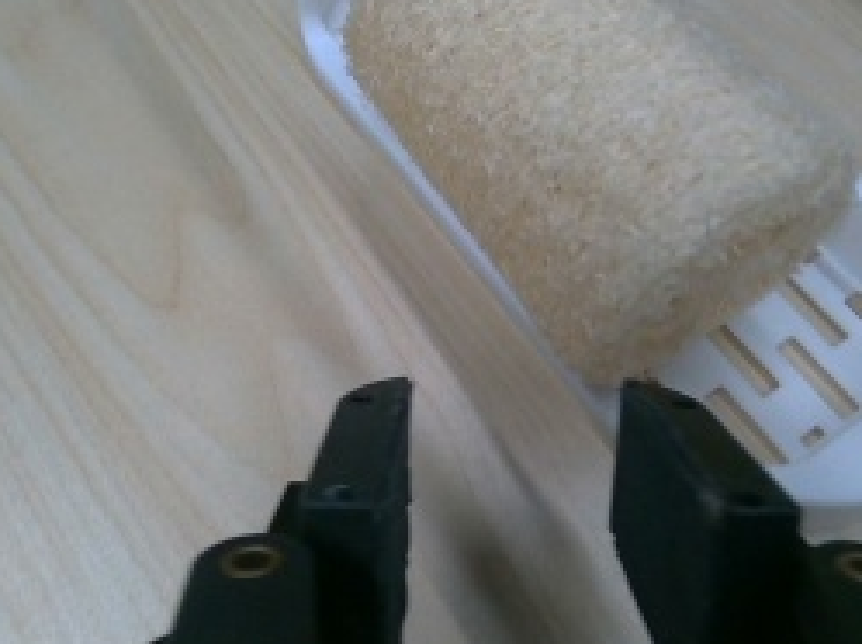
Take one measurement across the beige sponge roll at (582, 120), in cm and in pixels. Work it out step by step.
True span ≈ 4.5 cm
Endpoints: (458, 212), (704, 32)
Span in the image = √((704 − 458)² + (212 − 32)²) = 305 px
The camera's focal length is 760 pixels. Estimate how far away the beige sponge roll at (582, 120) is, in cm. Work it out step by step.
Depth = focal length × true span / span in the image = 760 × 4.5 / 305 = 11.2 cm
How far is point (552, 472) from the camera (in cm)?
13.3
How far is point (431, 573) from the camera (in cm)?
12.6
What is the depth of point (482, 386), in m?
0.140
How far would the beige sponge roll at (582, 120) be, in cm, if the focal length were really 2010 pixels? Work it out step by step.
Depth = focal length × true span / span in the image = 2010 × 4.5 / 305 = 29.7 cm
